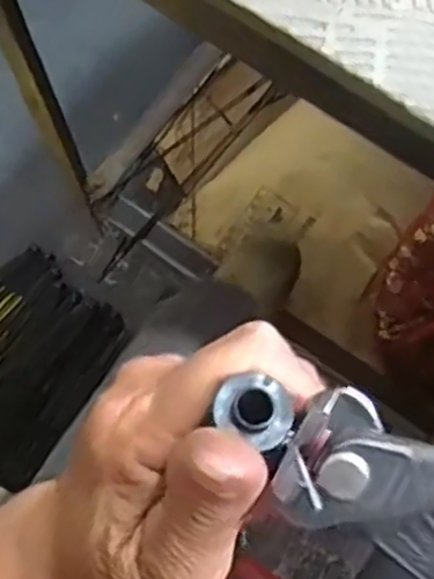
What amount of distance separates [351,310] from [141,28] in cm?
57.4

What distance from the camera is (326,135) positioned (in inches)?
41.45

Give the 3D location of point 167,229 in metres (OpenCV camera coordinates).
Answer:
(-0.068, -0.083, 0.994)

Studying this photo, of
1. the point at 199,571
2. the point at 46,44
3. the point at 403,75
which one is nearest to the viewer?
the point at 199,571

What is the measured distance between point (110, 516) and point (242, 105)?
0.989 metres

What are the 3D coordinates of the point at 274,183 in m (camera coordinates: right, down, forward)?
(0.084, -0.155, 1.046)

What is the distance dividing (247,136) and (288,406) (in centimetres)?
97.4

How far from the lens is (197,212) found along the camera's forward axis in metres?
1.041

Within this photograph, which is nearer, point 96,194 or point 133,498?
point 133,498

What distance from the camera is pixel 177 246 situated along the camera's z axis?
38.87 inches

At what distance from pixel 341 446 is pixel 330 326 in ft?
2.790

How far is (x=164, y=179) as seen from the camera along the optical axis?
1.172 meters

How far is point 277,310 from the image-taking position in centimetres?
96.7

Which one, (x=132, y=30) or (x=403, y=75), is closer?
(x=403, y=75)

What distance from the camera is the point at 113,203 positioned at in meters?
1.014

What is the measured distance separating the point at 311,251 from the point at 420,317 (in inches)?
6.75

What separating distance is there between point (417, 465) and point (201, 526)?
5.1cm

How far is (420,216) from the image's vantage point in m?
1.036

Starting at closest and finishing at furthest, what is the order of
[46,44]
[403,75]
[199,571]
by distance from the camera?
[199,571]
[403,75]
[46,44]

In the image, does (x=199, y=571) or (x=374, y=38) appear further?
(x=374, y=38)

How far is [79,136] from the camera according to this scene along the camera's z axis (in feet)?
4.025

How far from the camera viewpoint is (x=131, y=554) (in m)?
0.184

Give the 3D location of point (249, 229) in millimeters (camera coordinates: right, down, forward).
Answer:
(46, -86, 1024)
